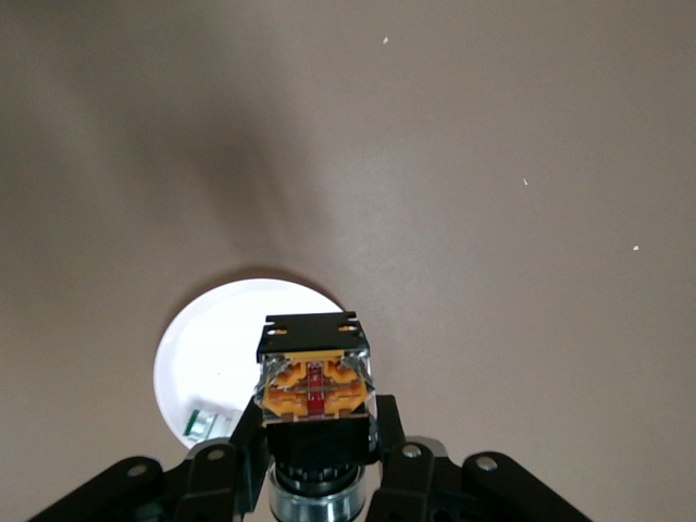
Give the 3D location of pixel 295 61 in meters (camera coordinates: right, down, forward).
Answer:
(-0.043, -0.157, 0.326)

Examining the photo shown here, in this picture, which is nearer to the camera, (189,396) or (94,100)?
(94,100)

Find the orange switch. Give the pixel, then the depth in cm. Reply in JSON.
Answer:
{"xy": [314, 383], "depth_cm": 12.9}

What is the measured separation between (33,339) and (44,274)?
5.8cm

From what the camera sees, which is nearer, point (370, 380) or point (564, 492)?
point (370, 380)

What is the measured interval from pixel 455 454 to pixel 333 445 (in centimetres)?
33.6

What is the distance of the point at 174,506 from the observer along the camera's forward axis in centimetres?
10.2

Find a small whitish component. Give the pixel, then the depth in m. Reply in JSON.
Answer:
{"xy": [201, 424], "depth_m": 0.357}

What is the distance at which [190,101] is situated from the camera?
0.324 meters

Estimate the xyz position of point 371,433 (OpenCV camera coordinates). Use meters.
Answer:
(0.006, 0.053, 0.130)

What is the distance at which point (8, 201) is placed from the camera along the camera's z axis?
326 mm

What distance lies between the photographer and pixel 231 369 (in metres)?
0.371

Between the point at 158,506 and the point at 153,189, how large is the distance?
28.3cm

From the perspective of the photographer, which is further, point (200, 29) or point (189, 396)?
point (189, 396)

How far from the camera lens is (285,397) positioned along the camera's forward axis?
0.419 feet

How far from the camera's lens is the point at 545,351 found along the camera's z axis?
40.1 cm

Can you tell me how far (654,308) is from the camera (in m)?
0.403

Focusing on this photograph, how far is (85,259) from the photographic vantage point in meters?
0.341
